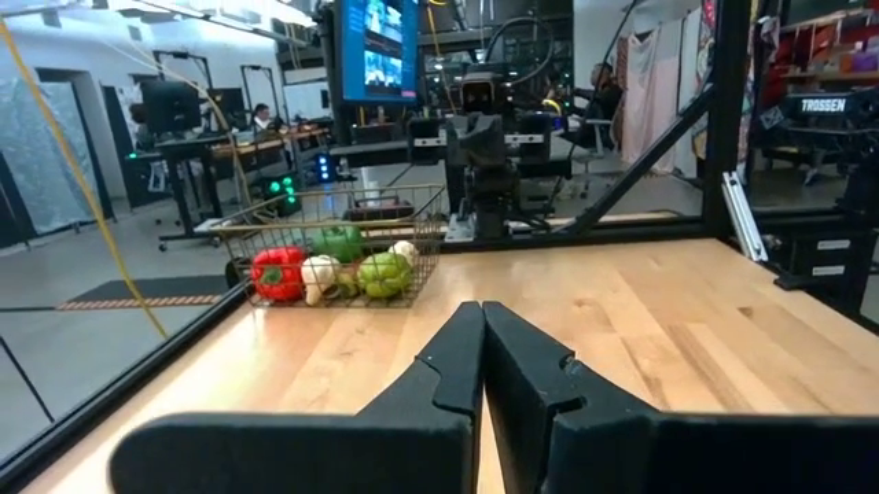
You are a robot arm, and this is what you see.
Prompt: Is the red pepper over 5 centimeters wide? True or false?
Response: true

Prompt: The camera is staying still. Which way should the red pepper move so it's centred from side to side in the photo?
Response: right

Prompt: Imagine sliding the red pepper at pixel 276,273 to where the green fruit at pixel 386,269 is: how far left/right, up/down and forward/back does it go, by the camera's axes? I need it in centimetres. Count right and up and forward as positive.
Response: (15.4, 0.7, -1.9)

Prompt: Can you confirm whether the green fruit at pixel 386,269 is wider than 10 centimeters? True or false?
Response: false

